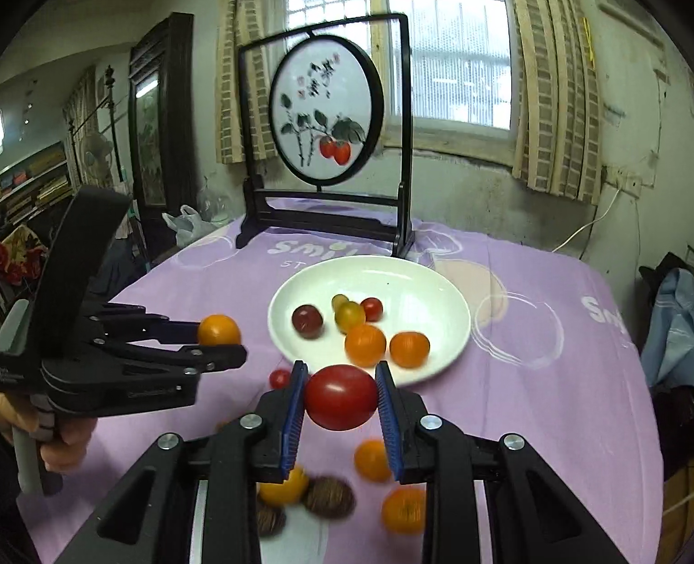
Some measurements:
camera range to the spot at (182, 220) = 119.0 cm
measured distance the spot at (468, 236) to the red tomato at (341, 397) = 54.0 cm
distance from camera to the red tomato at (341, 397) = 10.1 cm
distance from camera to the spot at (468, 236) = 55.2 cm
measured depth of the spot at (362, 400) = 10.3 cm
